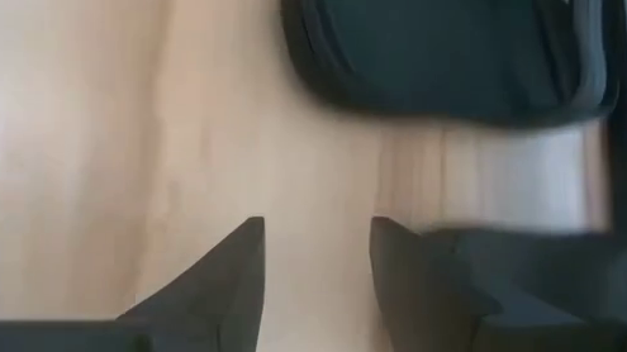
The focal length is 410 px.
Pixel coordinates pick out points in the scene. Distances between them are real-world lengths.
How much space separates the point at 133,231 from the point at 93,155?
1.11 inches

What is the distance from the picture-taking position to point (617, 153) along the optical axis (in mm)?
356

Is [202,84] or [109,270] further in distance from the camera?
[202,84]

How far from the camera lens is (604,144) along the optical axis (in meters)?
0.357

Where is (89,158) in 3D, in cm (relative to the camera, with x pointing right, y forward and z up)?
(-7.3, 12.7, 0.6)

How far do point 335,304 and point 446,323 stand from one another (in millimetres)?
116

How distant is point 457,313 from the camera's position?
0.217 feet

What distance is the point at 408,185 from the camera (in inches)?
8.44

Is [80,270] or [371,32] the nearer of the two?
[80,270]

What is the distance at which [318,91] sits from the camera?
18.5 cm

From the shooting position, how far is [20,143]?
11.7cm

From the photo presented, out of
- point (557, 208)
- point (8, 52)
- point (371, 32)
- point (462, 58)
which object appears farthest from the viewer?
point (557, 208)

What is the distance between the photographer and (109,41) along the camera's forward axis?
134 millimetres

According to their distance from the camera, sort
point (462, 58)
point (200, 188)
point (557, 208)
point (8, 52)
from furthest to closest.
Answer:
point (557, 208), point (462, 58), point (200, 188), point (8, 52)

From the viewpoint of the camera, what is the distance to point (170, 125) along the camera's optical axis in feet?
0.473

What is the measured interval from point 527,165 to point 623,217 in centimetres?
13.3

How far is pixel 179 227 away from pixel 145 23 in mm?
74

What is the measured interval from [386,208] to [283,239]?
0.061m

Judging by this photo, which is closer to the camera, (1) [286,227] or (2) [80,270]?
(2) [80,270]

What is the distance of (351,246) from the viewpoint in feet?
0.618

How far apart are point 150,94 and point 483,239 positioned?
0.550 ft

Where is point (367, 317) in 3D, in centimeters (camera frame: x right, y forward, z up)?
(2.4, 19.1, -6.4)

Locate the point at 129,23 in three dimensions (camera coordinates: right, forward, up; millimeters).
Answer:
(-65, 138, 54)
